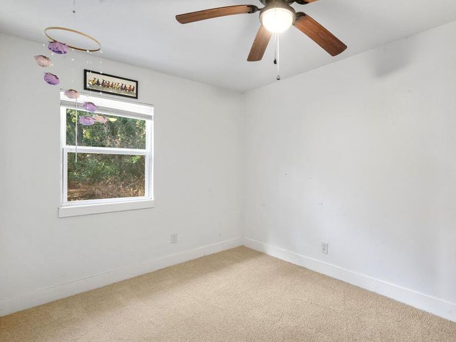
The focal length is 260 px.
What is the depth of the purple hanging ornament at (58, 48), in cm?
143.6
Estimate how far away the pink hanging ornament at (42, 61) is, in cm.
144.5
